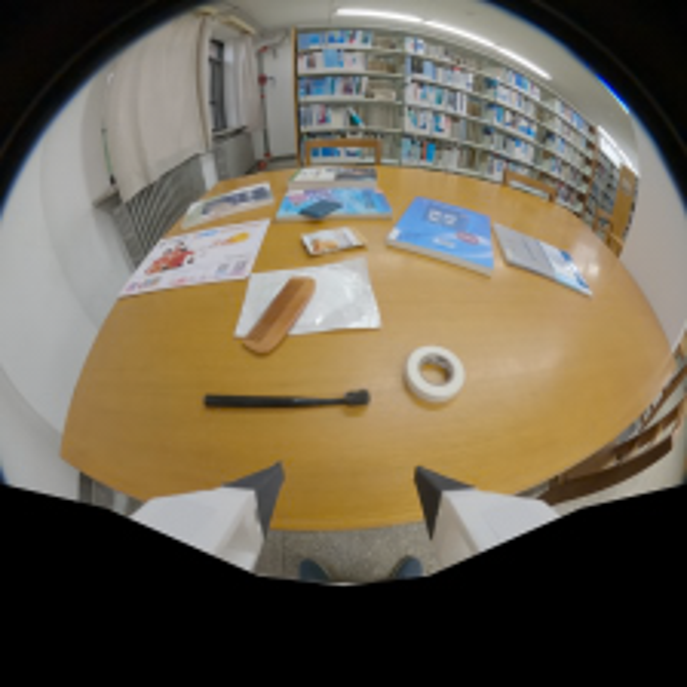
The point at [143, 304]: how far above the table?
roughly 0.0cm

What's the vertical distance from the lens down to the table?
roughly 24.7cm

